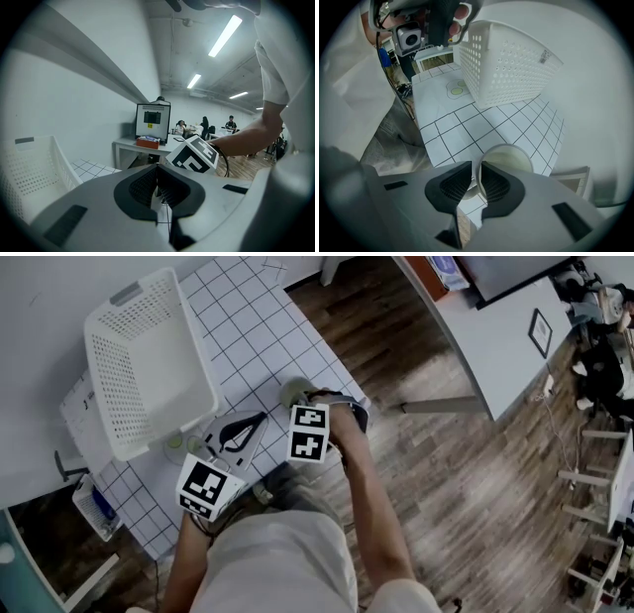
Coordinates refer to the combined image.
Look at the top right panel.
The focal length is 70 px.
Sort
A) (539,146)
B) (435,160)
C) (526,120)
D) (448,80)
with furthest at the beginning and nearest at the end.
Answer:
1. (448,80)
2. (526,120)
3. (539,146)
4. (435,160)

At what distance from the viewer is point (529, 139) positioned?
20.1 cm

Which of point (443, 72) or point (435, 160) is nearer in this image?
point (435, 160)

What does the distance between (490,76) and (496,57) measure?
0.139 ft

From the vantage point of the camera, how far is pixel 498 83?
0.527 ft

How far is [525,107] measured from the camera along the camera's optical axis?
263mm

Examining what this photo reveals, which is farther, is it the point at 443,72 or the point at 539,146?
the point at 443,72

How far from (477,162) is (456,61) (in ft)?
1.978

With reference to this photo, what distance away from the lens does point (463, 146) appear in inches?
7.27

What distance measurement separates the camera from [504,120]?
0.228 metres

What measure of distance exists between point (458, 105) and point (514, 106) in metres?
0.209

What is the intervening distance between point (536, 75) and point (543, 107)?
19.8 cm

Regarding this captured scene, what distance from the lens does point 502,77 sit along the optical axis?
14.7 centimetres

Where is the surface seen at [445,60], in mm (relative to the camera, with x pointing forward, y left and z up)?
(2038, 1091, 2215)

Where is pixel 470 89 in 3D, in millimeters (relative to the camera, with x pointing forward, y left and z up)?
(255, 19, 121)

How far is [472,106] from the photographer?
24.6 cm

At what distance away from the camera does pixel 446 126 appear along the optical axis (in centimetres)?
20.8

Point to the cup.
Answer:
(509, 158)
